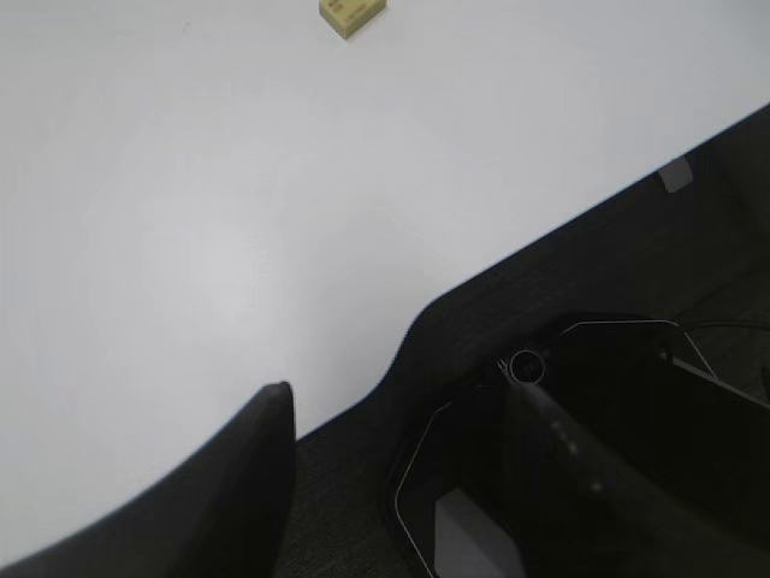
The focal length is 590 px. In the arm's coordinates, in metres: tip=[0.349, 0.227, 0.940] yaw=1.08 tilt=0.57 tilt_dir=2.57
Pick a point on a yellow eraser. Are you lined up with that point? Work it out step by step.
Yellow eraser: pixel (349, 17)
Where the gripper would land: (373, 402)
Gap right in the image ≈ -0.014 m
Gap up in the image ≈ 0.201 m
Image right, in the arm's axes = (cos(yaw), sin(yaw)) = (cos(1.08), sin(1.08)) = (0.471, 0.882)
Image up, in the arm's axes = (-sin(yaw), cos(yaw)) = (-0.882, 0.471)
Move = gap right × image right + gap up × image up = -0.014 × (0.471, 0.882) + 0.201 × (-0.882, 0.471) = (-0.184, 0.082) m
New position = tip + move = (0.349, 0.227) + (-0.184, 0.082) = (0.165, 0.309) m
Distance to move = √((-0.184)² + 0.082²) = 0.201 m
Lined up (within 0.02 m)? 0.201 ≥ 0.02, so no
